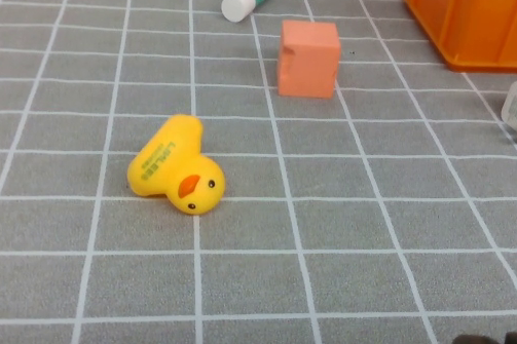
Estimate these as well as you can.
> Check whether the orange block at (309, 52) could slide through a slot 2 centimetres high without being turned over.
no
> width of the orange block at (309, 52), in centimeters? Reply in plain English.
Around 3.8 centimetres across.
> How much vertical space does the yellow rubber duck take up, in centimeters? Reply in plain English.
It stands 4.2 centimetres high.
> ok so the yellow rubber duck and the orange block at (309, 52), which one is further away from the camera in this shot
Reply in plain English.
That would be the orange block.
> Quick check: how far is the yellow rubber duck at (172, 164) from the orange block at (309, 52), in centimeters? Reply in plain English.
Roughly 15.2 centimetres in a straight line.
